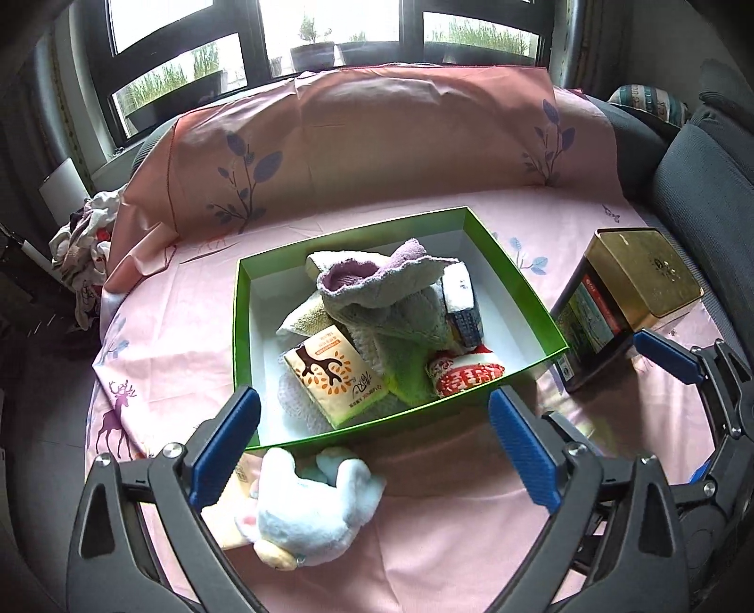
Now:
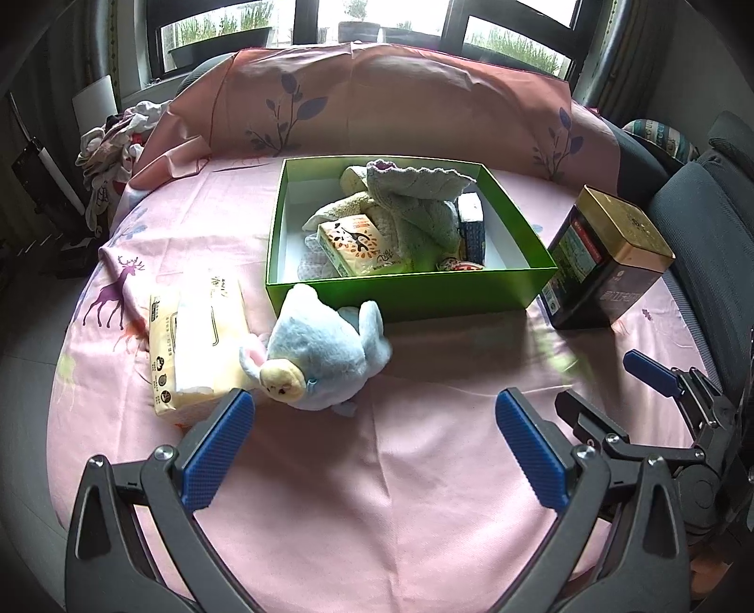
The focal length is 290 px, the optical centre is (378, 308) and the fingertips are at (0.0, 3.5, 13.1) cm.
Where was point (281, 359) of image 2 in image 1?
[269, 542]
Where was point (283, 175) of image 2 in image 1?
[240, 277]
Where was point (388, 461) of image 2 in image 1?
[395, 575]
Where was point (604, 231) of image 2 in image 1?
[622, 294]
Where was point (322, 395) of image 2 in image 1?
[314, 562]
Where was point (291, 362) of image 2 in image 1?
[278, 547]
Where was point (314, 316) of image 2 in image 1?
[289, 505]
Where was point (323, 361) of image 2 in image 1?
[306, 547]
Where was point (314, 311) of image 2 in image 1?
[289, 494]
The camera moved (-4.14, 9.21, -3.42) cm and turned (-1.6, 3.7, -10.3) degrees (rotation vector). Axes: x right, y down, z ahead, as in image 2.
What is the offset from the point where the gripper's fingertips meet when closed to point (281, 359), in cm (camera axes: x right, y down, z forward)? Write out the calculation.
Match in image 1: (269, 542)
Lens distortion: too large to triangulate
Depth by eye ≈ 14.9 cm
Right of the camera ≈ -5.2 cm
Down from the camera ≈ 2.8 cm
Offset = (right, down, depth) - fingertips = (-5.2, 2.8, 14.9) - (0.0, 3.5, 13.1) = (-5.2, -0.7, 1.8) cm
If I closed now, would that point be between the fingertips? no
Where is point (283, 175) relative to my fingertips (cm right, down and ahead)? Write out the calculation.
Match in image 1: (240, 277)
Lens distortion: too large to triangulate
Depth by eye ≈ 29.1 cm
Right of the camera ≈ -10.7 cm
Down from the camera ≈ -15.1 cm
Offset = (right, down, depth) - fingertips = (-10.7, -15.1, 29.1) - (0.0, 3.5, 13.1) = (-10.7, -18.6, 16.0) cm
If I closed now, would that point be between the fingertips? no
